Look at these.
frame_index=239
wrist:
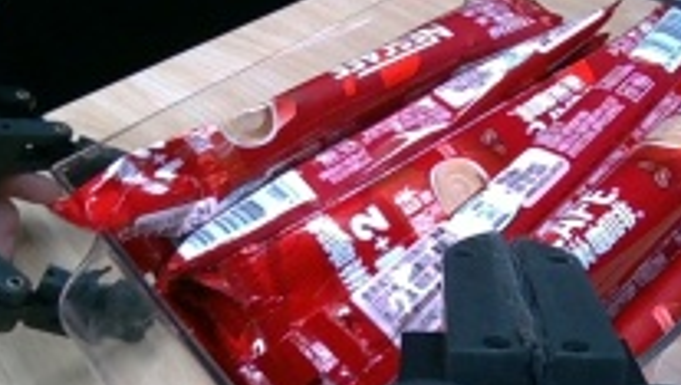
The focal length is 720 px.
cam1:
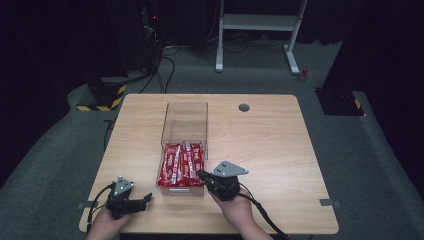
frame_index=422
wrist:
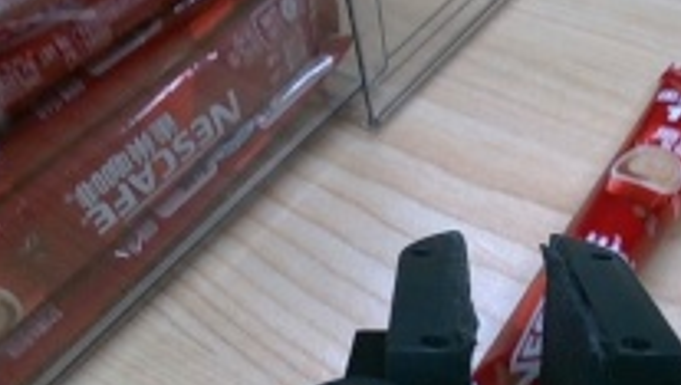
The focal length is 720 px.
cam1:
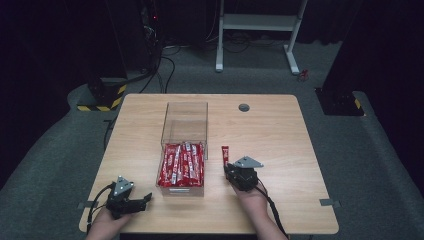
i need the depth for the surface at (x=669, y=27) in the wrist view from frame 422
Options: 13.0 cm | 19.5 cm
19.5 cm
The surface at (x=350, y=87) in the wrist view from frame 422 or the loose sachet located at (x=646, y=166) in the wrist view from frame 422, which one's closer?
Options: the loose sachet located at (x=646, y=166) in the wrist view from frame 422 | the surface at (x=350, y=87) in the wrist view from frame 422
the loose sachet located at (x=646, y=166) in the wrist view from frame 422
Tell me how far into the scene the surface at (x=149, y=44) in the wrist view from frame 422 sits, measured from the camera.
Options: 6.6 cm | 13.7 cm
13.7 cm
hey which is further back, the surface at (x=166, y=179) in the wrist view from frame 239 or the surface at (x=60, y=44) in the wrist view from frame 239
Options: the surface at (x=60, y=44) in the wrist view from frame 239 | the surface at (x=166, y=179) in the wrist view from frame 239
the surface at (x=60, y=44) in the wrist view from frame 239
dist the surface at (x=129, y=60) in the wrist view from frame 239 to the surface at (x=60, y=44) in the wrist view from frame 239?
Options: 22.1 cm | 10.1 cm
10.1 cm
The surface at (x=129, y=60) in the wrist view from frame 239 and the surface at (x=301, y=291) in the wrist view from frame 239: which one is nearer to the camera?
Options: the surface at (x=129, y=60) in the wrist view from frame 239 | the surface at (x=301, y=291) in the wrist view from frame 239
the surface at (x=301, y=291) in the wrist view from frame 239
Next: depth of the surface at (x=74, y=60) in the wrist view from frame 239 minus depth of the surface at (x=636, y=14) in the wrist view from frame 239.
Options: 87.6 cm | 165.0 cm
87.6 cm
